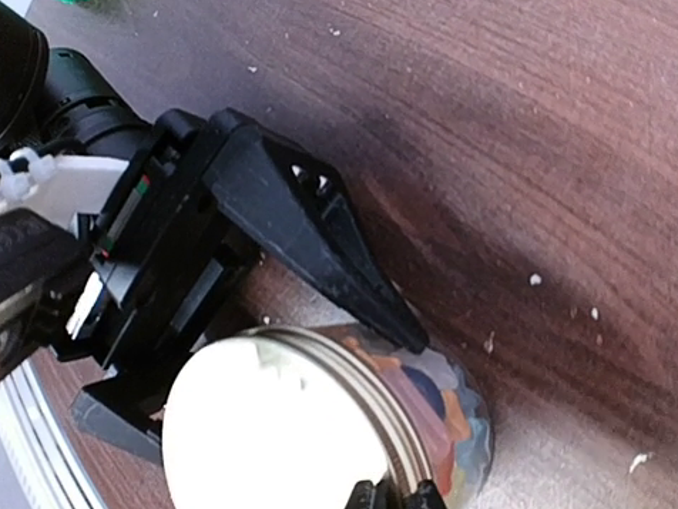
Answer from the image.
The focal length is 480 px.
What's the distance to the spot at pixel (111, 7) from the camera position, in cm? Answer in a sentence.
The spot at pixel (111, 7) is at a depth of 31.9 centimeters.
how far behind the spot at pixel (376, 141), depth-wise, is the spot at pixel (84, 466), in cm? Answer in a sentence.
The spot at pixel (84, 466) is more remote from the camera than the spot at pixel (376, 141) by 11.1 centimeters.
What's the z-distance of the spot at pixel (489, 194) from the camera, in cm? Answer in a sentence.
From where the picture was taken, the spot at pixel (489, 194) is about 15.1 centimeters away.
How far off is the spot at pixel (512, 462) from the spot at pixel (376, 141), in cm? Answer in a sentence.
The estimated distance from the spot at pixel (512, 462) to the spot at pixel (376, 141) is 12.3 centimeters.
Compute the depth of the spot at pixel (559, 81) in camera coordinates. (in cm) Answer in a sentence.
Looking through the camera, the spot at pixel (559, 81) is about 14.0 centimeters away.
